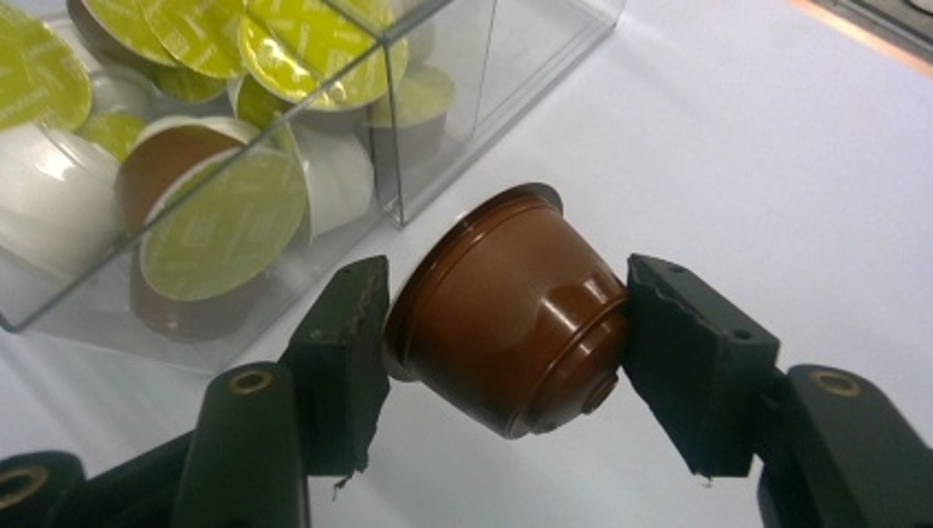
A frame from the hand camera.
How wide is the brown capsule near (507,324), for grasping purposes?

Probably around 4.1 centimeters.

Kindly provide the distance between the brown capsule near (507,324) and the box near (218,144).

About 9.8 centimeters apart.

Camera-to-brown capsule near (507,324) range?

Approximately 8.4 centimeters.

